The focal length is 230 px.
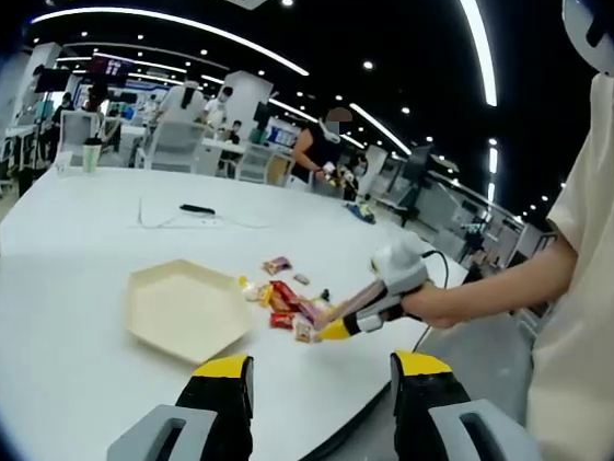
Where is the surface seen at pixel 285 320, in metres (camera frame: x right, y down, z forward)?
(-0.039, 0.154, 0.378)

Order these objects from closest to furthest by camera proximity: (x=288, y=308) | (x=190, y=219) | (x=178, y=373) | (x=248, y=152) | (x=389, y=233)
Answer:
(x=178, y=373) → (x=288, y=308) → (x=190, y=219) → (x=389, y=233) → (x=248, y=152)

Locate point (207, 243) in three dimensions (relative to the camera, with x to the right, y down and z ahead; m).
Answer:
(-0.245, 0.029, 0.534)

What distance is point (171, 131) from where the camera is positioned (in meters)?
1.510

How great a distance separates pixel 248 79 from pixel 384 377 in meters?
6.291

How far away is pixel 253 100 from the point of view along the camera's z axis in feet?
16.893

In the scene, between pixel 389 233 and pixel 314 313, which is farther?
pixel 389 233

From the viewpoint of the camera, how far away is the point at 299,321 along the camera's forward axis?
0.405 meters

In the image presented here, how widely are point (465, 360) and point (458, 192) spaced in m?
5.646

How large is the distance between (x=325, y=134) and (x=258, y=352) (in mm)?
1679

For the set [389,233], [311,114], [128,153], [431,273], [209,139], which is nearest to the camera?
[431,273]

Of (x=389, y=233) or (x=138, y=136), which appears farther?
(x=138, y=136)

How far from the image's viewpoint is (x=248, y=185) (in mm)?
1242

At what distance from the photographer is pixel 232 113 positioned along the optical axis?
4963 millimetres

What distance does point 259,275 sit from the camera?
50.0 cm

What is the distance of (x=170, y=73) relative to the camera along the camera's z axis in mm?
4157

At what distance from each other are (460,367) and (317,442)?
251mm

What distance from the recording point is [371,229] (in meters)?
1.366

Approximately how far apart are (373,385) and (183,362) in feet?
0.961

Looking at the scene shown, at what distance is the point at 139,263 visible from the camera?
364mm

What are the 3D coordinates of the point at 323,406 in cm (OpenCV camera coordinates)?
(2.0, 23.6, 24.7)

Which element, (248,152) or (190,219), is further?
(248,152)

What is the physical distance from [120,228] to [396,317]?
0.609 meters
